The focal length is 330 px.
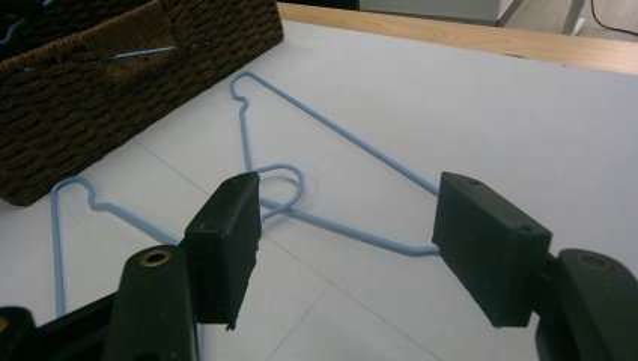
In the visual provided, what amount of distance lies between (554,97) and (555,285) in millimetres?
286

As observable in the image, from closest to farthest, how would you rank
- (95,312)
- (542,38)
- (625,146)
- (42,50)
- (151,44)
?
(95,312)
(625,146)
(42,50)
(151,44)
(542,38)

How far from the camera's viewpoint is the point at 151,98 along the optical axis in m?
0.368

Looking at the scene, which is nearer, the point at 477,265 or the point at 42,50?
the point at 477,265

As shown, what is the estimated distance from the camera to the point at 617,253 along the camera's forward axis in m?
0.186

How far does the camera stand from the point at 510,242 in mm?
69

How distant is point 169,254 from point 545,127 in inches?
11.57

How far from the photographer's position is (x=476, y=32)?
418 mm

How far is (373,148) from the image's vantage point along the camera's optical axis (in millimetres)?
281

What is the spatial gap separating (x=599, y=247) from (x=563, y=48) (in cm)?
27.1

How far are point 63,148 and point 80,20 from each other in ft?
0.935

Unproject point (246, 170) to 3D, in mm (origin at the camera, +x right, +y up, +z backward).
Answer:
(-65, 8, -297)

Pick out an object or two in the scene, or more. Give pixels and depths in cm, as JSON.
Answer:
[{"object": "white table", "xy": [467, 113], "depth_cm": 29.0}, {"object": "dark brown woven wicker basket", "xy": [112, 81], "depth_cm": 32.8}]

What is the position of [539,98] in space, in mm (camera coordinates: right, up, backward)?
(194, 71, -284)

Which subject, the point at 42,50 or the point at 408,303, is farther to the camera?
the point at 42,50

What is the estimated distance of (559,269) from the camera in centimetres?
6.5

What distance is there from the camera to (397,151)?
27.6 centimetres

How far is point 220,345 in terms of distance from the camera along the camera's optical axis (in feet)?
0.643
